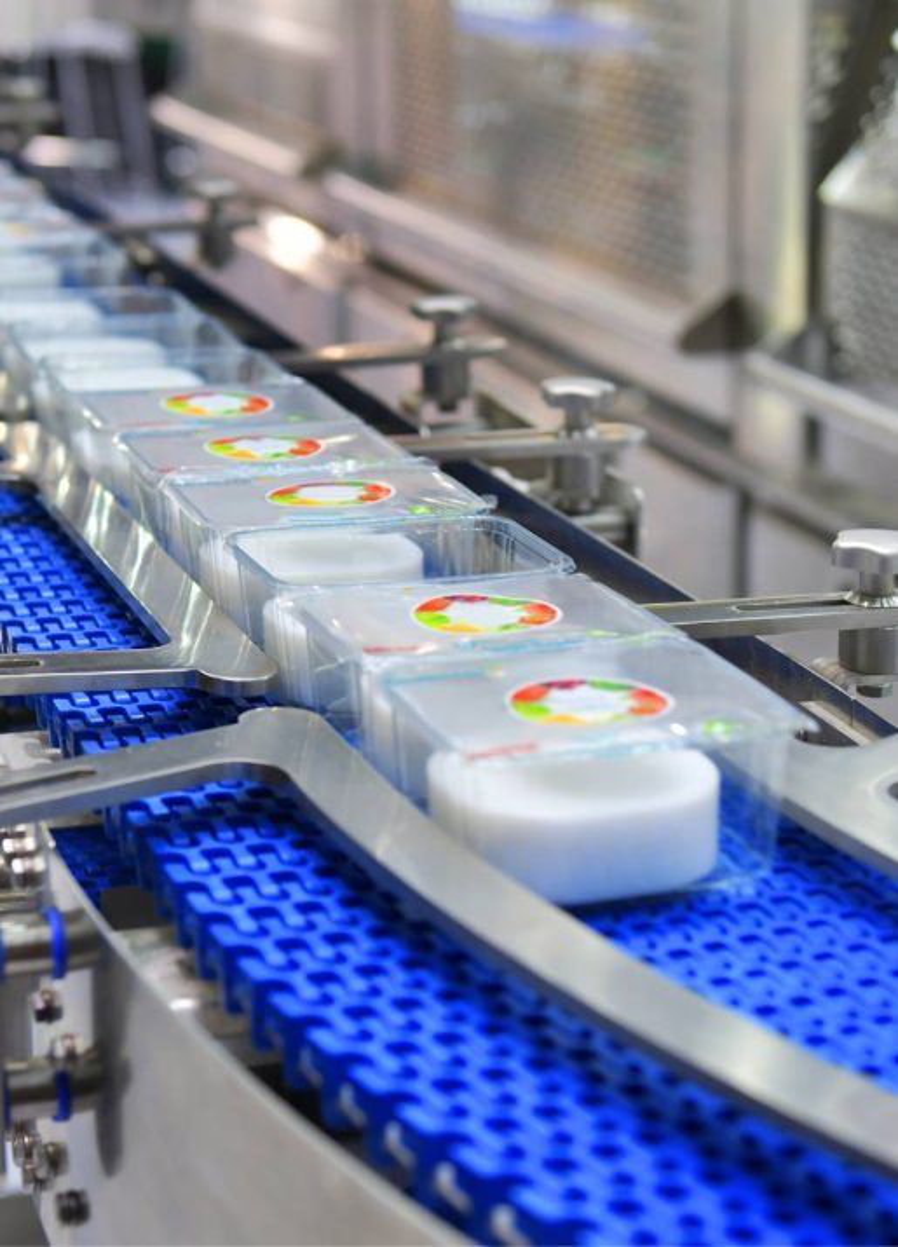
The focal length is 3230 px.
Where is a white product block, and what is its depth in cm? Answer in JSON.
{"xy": [585, 820], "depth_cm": 108.7}
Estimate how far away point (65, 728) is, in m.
1.25
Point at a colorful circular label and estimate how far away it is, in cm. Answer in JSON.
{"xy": [586, 701], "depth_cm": 113.7}
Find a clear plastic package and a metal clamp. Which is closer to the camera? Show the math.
Clear plastic package: pixel (597, 764), depth ≈ 111.2 cm
Metal clamp: pixel (562, 456), depth ≈ 162.4 cm
Depths: 111.2 < 162.4
Closer: clear plastic package
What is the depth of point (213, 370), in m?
1.64
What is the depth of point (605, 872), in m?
1.10
